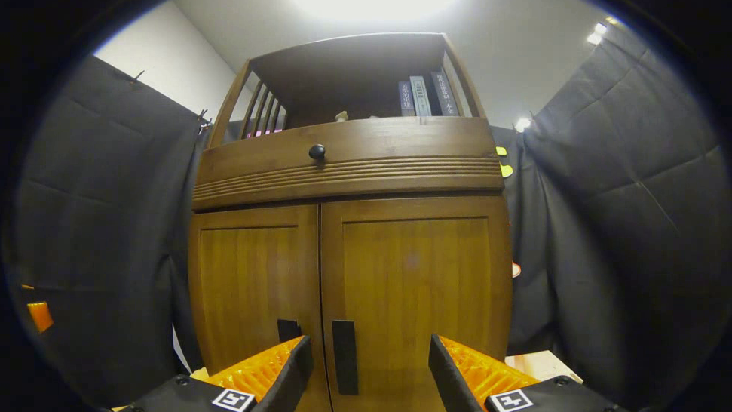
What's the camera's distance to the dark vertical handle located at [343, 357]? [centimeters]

27.4

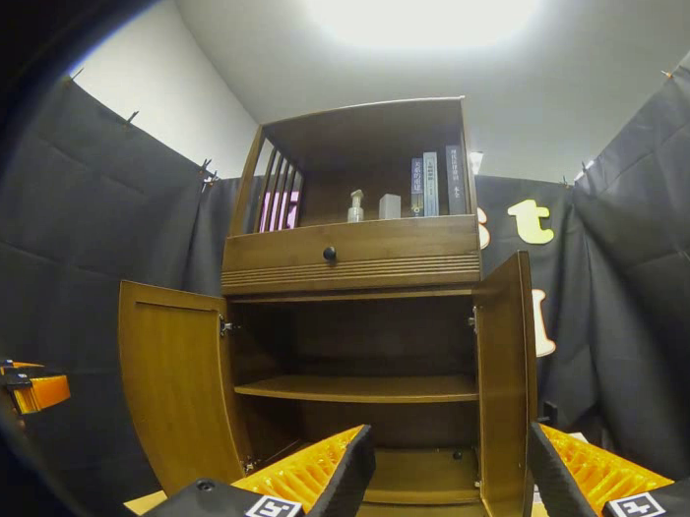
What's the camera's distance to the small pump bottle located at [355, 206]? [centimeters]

92.1

